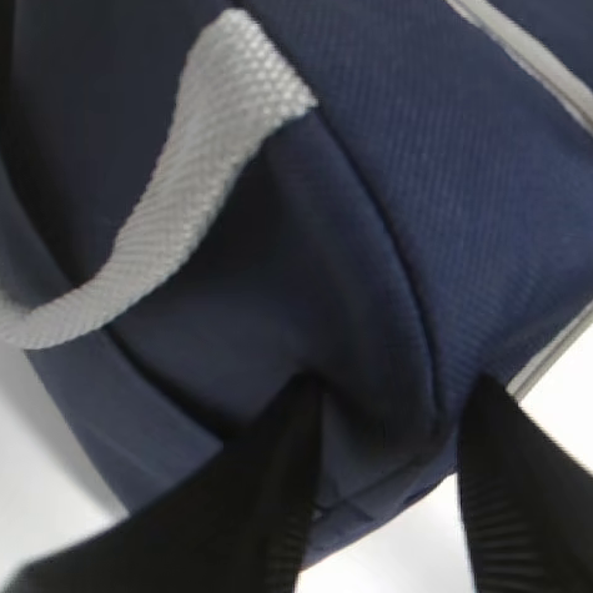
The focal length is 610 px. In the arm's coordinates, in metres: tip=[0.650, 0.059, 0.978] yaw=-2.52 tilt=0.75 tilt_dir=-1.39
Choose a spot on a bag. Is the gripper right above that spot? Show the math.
Bag: pixel (412, 134)
Where the gripper would land: (394, 434)
Error right in the picture ≈ -0.011 m, after correcting for the viewing angle (in raw pixels, the point is right of the landing spot)
Error up in the picture ≈ 0.045 m
Picture right, in the arm's axes = (cos(yaw), sin(yaw)) = (cos(-2.52), sin(-2.52)) = (-0.813, -0.582)
Picture up, in the arm's axes = (-sin(yaw), cos(yaw)) = (0.582, -0.813)
Move = error right · picture right + error up · picture up = -0.011 · (-0.813, -0.582) + 0.045 · (0.582, -0.813) = (0.035, -0.030) m
Target = tip + move = (0.650, 0.059) + (0.035, -0.030) = (0.685, 0.029) m
Length of the move = √(0.035² + (-0.030)²) = 0.046 m
Lined up (within 0.02 m)? 0.046 ≥ 0.02, so no
